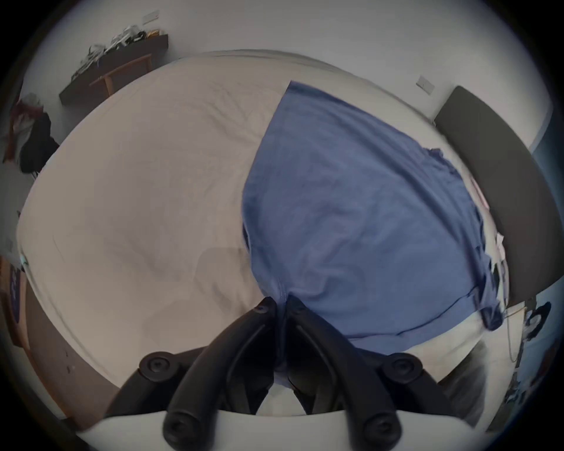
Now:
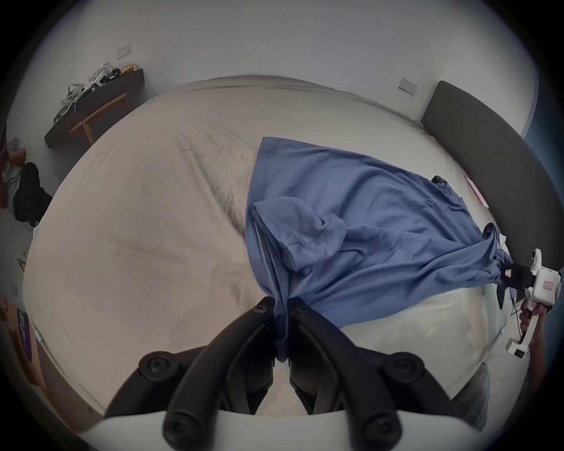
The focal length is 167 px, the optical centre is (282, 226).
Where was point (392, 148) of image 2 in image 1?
[403, 126]
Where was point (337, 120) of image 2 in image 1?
[355, 95]
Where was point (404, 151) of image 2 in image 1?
[413, 132]
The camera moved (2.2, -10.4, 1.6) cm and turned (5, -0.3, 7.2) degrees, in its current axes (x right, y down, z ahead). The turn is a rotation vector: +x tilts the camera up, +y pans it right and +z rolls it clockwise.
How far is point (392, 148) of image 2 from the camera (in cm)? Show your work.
Match in image 1: (403, 126)
Lens distortion: too large to triangulate
Estimated depth: about 41.0 cm
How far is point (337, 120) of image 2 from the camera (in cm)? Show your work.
Match in image 1: (355, 95)
Lens distortion: too large to triangulate
Estimated depth: about 44.9 cm
